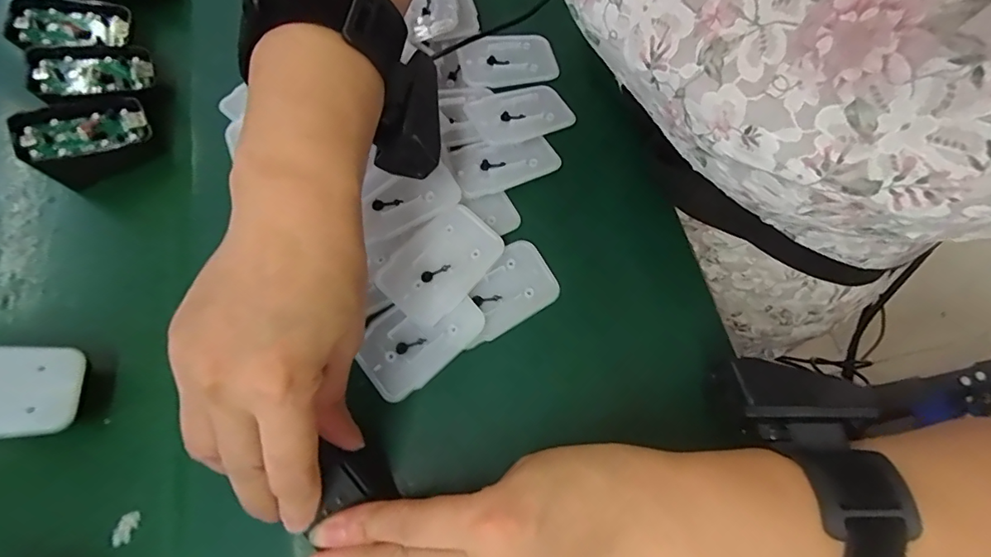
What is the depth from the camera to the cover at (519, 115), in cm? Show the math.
Edges: (473, 126), (564, 102)
Actual size parallel to the image plane ≈ 6.3 cm
Apparent size = sqrt((564 - 473)^2 + (126 - 102)^2) = 94 px
Focal length ≈ 480 px
Depth = focal length * actual size / apparent size = 480 * 6.3 / 94 = 32.2 cm
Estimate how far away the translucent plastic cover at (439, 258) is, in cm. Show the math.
Edges: (484, 221), (397, 307)
Actual size parallel to the image plane ≈ 6.9 cm
Apparent size = sqrt((484 - 397)^2 + (307 - 221)^2) = 122 px
Depth = focal length * actual size / apparent size = 480 * 6.9 / 122 = 27.1 cm
